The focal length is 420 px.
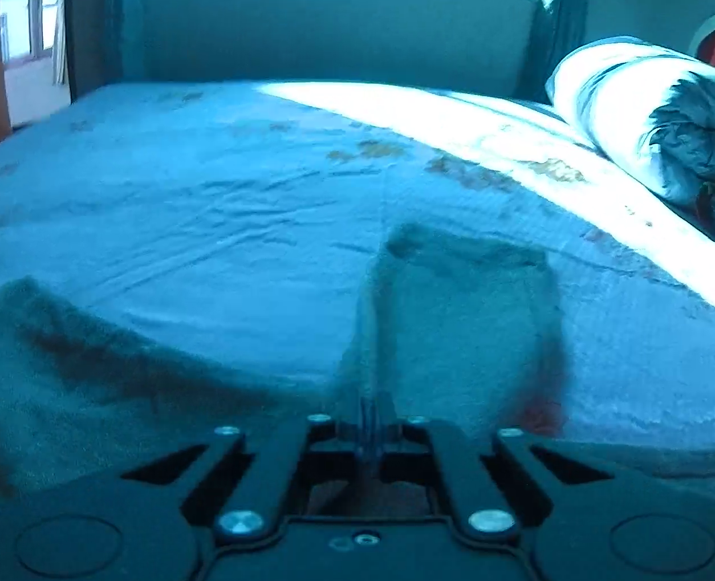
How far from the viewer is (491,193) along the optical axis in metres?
0.485

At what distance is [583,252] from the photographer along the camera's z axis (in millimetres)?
393

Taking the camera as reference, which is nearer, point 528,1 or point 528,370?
point 528,370

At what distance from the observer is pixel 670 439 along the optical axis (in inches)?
8.24

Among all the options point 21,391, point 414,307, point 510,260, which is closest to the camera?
point 21,391

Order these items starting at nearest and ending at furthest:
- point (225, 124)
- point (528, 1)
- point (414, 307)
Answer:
point (414, 307) < point (225, 124) < point (528, 1)

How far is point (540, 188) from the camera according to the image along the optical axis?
52.4 cm

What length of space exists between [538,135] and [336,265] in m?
0.631

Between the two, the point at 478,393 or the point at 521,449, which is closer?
the point at 521,449

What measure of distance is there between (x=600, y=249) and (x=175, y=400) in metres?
0.423

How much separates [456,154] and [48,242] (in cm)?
55.9

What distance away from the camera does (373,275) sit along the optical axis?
337 mm

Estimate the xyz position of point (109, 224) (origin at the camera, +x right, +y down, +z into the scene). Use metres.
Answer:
(-0.268, -0.072, 0.400)

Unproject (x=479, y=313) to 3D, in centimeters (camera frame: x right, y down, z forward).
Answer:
(8.9, 1.7, 30.0)

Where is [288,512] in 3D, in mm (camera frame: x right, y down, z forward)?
(-12, 37, 63)

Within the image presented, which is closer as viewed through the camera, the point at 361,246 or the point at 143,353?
the point at 143,353

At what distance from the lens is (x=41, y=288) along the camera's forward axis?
0.271m

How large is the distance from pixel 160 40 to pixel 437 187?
5.128 feet

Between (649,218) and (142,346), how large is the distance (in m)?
0.618

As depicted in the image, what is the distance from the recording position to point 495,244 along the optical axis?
380 mm

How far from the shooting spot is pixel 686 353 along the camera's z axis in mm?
276

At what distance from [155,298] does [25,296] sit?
0.383 ft

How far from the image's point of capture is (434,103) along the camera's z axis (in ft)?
2.998
